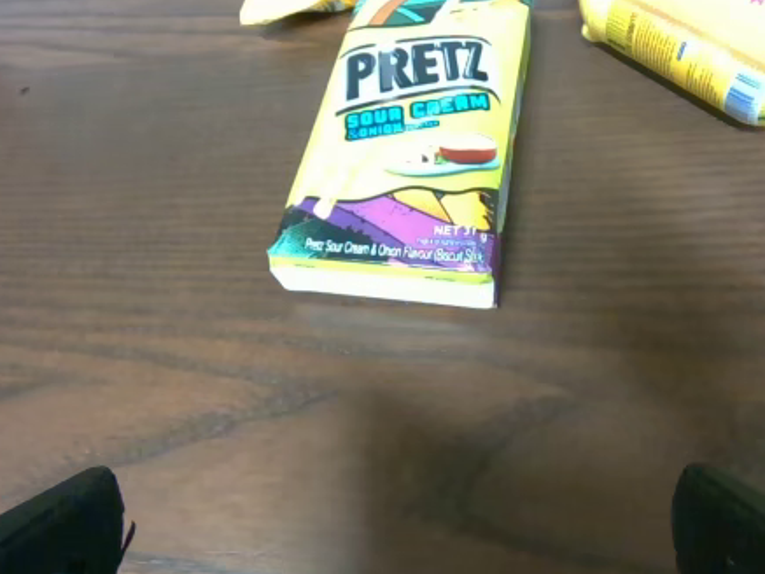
Measured left/right from the fingertips, the yellow pack at (396, 209) sits 0.2 centimetres to the right.
Depth aside, aligning with the yellow packet at (750, 46) needs a move of 12.4 centimetres to the right and 7.1 centimetres up.
In this image, the depth of the yellow pack at (396, 209) is roughly 18.9 centimetres.
From the viewpoint of this photo, the yellow packet at (750, 46) is 19.4 centimetres away.
Relative to where the jaws point in the wrist view, the yellow pack at (396, 209) is 2.1 centimetres up.
